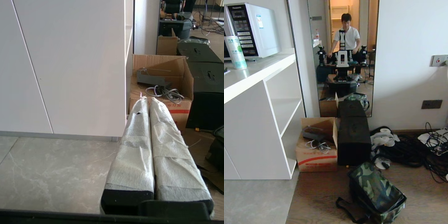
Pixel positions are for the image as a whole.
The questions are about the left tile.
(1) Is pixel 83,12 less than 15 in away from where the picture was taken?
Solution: No
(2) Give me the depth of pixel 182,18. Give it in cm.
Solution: 113.8 cm
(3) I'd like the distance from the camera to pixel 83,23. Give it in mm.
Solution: 657 mm
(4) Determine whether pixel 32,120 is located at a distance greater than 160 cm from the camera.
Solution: No
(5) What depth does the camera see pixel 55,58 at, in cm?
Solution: 75.1 cm
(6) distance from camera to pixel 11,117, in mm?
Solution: 977 mm
